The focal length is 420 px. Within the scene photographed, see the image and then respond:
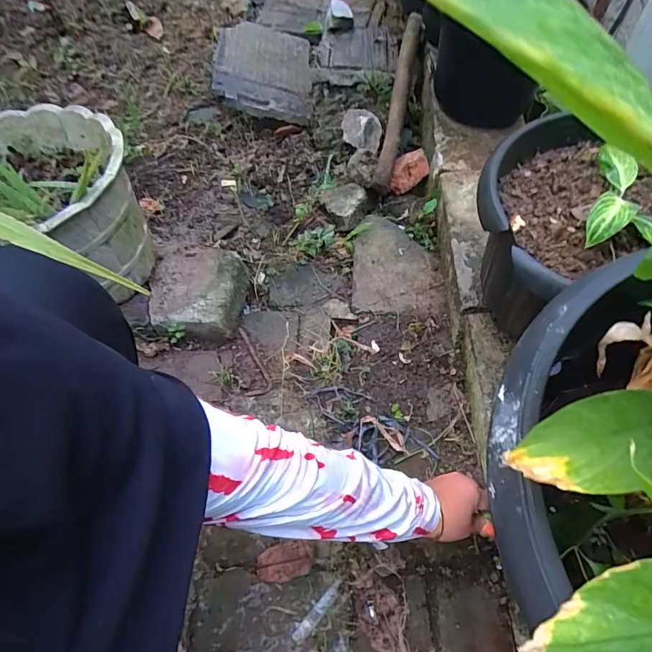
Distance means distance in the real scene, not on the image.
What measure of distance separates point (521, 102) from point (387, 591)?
36.70 inches

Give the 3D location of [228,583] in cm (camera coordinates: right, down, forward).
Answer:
(-13.2, 35.2, 56.0)

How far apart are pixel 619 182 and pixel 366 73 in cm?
71.5

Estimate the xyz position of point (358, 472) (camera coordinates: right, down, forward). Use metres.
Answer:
(0.031, 0.136, 0.382)

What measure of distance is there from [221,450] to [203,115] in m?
1.076

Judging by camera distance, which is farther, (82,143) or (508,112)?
(508,112)

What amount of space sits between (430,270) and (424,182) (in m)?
0.207

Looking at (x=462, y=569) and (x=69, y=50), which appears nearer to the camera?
(x=462, y=569)

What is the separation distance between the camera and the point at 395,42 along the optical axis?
1166mm

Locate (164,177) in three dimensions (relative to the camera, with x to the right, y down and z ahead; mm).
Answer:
(-359, -329, 1018)

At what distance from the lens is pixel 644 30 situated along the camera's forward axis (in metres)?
0.550

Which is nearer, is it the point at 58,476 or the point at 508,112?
the point at 58,476

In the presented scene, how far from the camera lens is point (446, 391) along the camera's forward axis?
696mm

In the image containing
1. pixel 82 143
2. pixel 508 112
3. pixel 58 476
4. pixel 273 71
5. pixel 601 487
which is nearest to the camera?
pixel 601 487

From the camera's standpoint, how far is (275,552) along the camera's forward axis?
0.576 metres

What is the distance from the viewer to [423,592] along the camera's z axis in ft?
1.773

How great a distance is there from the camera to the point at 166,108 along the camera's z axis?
117.6 centimetres

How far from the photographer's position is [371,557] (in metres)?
0.560

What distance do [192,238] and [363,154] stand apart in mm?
398

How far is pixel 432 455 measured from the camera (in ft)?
2.089

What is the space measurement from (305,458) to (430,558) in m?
0.346

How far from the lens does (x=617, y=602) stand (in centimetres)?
14.0

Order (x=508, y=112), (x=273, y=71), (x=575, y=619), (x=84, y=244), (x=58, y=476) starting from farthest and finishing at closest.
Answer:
(x=273, y=71)
(x=508, y=112)
(x=84, y=244)
(x=58, y=476)
(x=575, y=619)
